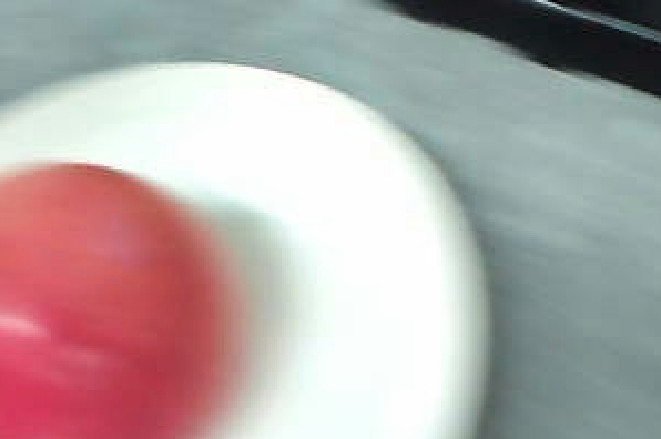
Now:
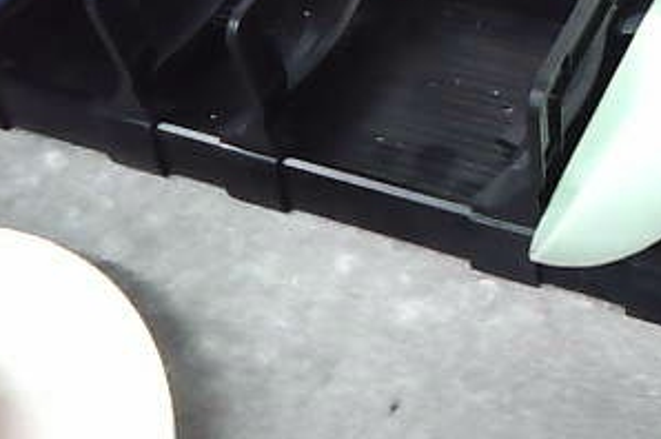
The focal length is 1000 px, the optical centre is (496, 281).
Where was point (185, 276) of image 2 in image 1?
[470, 142]
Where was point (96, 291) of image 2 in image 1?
[385, 148]
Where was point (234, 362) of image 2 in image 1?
[519, 240]
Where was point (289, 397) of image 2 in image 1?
[584, 284]
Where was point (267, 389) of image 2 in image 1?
[559, 272]
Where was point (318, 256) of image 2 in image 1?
[619, 128]
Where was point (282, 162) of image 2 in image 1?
[589, 19]
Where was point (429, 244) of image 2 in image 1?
out of view
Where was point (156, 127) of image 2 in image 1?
out of view
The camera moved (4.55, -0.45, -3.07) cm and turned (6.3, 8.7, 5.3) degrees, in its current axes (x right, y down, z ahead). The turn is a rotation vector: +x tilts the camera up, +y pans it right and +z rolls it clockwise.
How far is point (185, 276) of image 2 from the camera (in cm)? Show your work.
Match in image 1: (470, 142)
Lens distortion: small
Without the rotation = (470, 142) rotated by (-6.3, -8.7, -5.3) degrees = (309, 262)
Parallax in x = 309 - 185 = 124 px
Pixels from centre = 309 - 496 = -187 px
Depth = (focal length · move right - pixels from centre · move ahead) / parallax = (1000 · 4.55 - (-187) · (-3.07)) / 124 = (4550 - 574.09) / 124 = 3975.91 / 124 = 32.1 cm
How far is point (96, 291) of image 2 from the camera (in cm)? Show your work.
Match in image 1: (385, 148)
Lens distortion: small
Without the rotation = (385, 148) rotated by (-6.3, -8.7, -5.3) degrees = (222, 275)
Parallax in x = 222 - 96 = 126 px
Pixels from centre = 222 - 496 = -274 px
Depth = (focal length · move right - pixels from centre · move ahead) / parallax = (1000 · 4.55 - (-274) · (-3.07)) / 126 = (4550 - 841.18) / 126 = 3708.82 / 126 = 29.4 cm
